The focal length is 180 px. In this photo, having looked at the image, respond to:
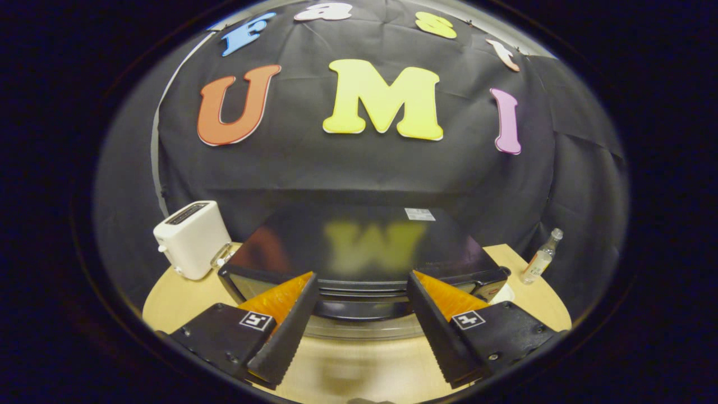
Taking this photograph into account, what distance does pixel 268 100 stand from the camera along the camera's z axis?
394mm

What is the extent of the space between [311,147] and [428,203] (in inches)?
15.87

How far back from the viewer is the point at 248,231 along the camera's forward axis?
0.518 meters

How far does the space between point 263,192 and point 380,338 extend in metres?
0.516

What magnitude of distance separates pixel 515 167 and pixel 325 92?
779mm

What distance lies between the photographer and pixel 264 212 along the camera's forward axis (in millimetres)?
506

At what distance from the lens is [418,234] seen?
0.251m

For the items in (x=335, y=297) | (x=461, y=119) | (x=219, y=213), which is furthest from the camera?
(x=461, y=119)

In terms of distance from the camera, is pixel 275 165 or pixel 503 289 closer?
pixel 503 289

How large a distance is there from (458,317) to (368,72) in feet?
2.085

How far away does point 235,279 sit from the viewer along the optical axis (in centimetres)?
14.1

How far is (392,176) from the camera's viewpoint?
1.702 ft

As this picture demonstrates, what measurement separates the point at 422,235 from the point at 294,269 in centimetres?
17.7

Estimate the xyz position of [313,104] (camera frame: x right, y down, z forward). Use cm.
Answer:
(-14.4, -33.1, 42.7)

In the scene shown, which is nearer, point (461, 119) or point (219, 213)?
point (219, 213)

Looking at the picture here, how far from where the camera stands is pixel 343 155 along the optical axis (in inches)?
19.28

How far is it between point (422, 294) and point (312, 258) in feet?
0.416

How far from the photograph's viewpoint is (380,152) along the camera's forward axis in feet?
1.631

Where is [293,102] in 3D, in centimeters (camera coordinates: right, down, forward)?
(-20.5, -33.9, 41.5)

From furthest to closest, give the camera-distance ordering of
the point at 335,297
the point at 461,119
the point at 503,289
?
1. the point at 461,119
2. the point at 503,289
3. the point at 335,297

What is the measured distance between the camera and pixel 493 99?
436mm

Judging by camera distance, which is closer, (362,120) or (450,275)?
(450,275)

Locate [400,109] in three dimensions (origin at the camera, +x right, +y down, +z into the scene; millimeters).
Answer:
(108, -327, 461)
